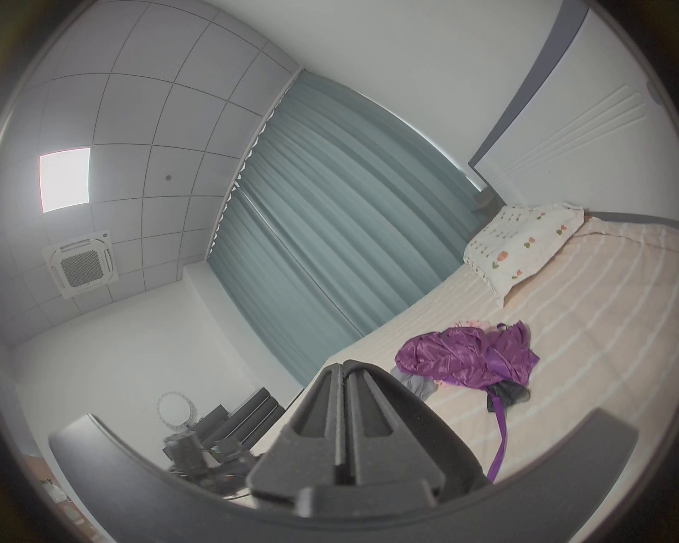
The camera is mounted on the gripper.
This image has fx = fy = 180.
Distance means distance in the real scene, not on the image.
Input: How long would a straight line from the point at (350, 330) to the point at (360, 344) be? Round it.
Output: around 0.5 m
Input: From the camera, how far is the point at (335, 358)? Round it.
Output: around 1.6 m
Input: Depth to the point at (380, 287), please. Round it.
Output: around 1.7 m
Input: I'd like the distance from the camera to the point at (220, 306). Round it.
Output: around 2.6 m
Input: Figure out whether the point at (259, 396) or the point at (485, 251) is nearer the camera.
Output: the point at (485, 251)
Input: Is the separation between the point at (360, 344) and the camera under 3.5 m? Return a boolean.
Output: true
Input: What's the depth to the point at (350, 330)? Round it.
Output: around 1.9 m
